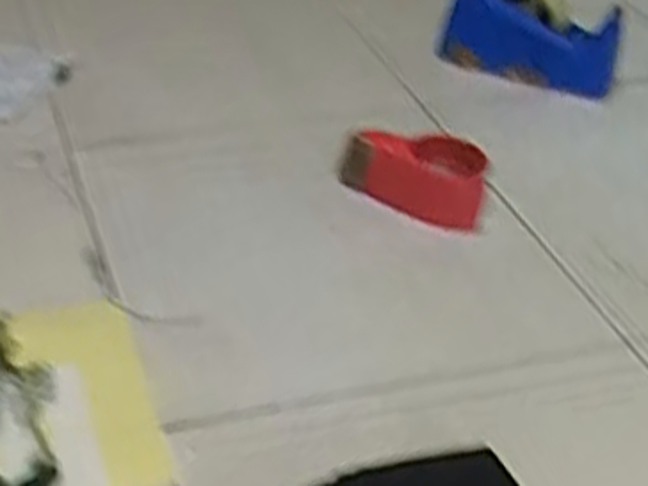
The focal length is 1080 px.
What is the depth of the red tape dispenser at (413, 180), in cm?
101.6
